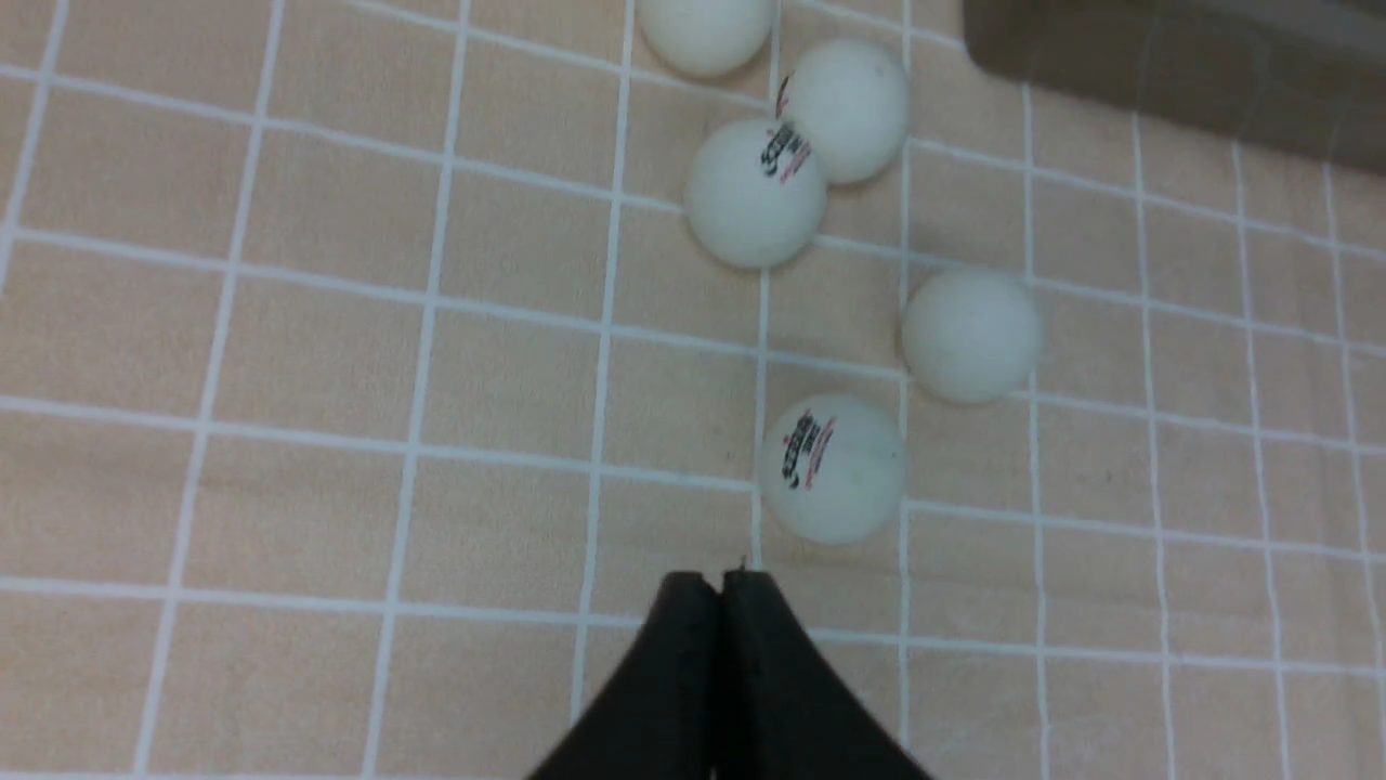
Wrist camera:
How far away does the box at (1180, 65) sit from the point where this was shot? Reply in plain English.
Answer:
From where the picture was taken, the box at (1180, 65) is about 30.3 cm away.
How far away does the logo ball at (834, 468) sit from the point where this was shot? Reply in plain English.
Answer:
From where the picture was taken, the logo ball at (834, 468) is about 24.3 cm away.
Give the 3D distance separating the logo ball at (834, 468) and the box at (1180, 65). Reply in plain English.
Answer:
A string stretched from the logo ball at (834, 468) to the box at (1180, 65) would measure 17.7 cm.
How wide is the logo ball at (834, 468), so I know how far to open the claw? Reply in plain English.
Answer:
The real-world width of the logo ball at (834, 468) is close to 3.7 cm.
